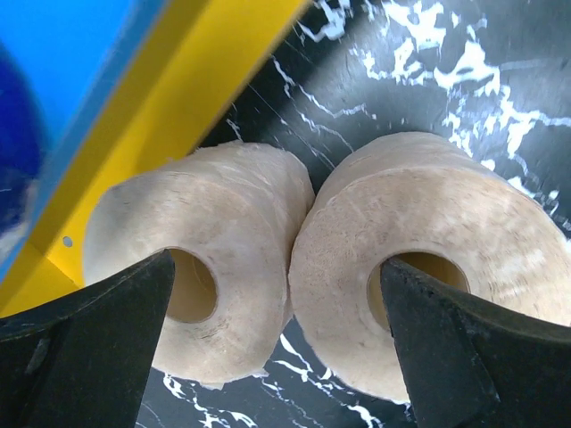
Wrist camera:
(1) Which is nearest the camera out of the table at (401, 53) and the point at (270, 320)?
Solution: The point at (270, 320) is nearer.
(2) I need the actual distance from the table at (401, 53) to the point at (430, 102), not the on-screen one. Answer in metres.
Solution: I'd say 0.034 metres.
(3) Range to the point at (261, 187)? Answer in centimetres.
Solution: About 16.5 centimetres from the camera.
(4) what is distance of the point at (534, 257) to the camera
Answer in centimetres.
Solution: About 12.1 centimetres.
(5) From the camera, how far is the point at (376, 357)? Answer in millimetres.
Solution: It's roughly 152 millimetres from the lens.
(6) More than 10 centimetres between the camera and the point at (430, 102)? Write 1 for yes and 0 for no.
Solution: 1
